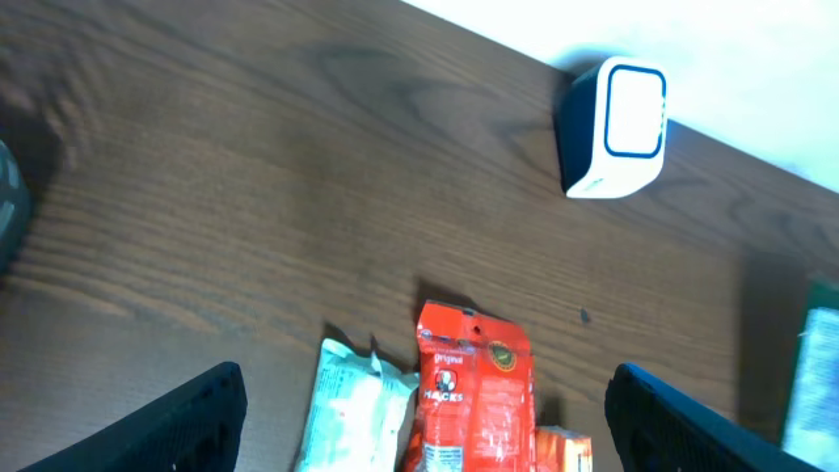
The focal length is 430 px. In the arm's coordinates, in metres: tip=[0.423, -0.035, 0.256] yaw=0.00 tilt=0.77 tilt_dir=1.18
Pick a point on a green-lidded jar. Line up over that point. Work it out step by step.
Green-lidded jar: pixel (16, 202)
Spot straight below the gripper: (302, 354)
Gap right in the image ~ -0.192 m
Gap up in the image ~ 0.096 m
Image right, in the arm's axes = (cos(yaw), sin(yaw)) = (cos(0.00), sin(0.00)) = (1.000, 0.000)
Image up, in the arm's axes = (-sin(yaw), cos(yaw)) = (0.000, 1.000)
Move = gap right * image right + gap up * image up = -0.192 * (1.000, 0.000) + 0.096 * (0.000, 1.000) = (-0.192, 0.096) m
New position = tip + move = (0.423, -0.035) + (-0.192, 0.096) = (0.231, 0.061) m
Distance to move = sqrt((-0.192)**2 + 0.096**2) = 0.215 m
Already lined up (within 0.02 m)? 0.215 >= 0.02, so no
